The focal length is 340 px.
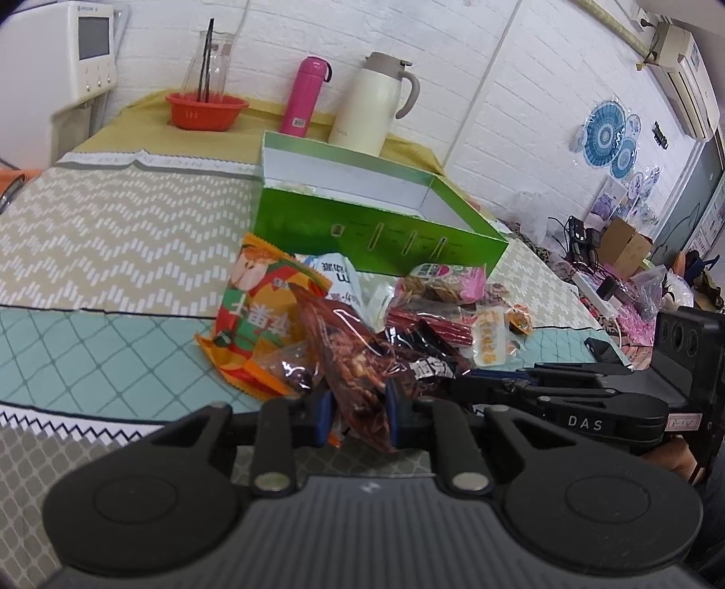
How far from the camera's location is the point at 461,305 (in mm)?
289

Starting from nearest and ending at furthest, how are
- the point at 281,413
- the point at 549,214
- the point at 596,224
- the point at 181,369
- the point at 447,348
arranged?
the point at 281,413, the point at 181,369, the point at 447,348, the point at 549,214, the point at 596,224

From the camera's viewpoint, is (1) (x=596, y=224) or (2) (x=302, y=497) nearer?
(2) (x=302, y=497)

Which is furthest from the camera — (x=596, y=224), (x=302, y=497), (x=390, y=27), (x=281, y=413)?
(x=596, y=224)

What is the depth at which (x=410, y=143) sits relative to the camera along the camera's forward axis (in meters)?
0.869

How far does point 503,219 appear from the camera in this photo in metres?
1.181

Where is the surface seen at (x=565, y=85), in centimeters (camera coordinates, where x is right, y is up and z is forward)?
(66.5, 75.1, 85.5)

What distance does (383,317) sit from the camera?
284 millimetres

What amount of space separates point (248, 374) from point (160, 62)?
0.798 meters

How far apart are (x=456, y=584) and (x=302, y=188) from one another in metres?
0.472

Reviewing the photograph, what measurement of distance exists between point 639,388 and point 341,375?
7.93 inches

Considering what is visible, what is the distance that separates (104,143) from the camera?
37.5 cm

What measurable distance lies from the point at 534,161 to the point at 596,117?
1.258 feet

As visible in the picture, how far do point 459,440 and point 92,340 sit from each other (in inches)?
8.72

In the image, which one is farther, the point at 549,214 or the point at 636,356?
the point at 549,214

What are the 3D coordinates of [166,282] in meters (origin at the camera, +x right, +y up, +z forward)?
(-0.160, 0.014, 0.227)

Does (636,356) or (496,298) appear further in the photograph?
(636,356)

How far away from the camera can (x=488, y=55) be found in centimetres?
74.2

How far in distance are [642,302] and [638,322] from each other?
0.178m

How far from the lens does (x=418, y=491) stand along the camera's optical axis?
0.183 ft

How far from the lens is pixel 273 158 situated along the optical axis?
0.423 metres

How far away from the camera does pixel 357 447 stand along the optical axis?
0.615ft

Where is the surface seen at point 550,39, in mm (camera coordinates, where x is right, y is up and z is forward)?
(569, 844, 724)
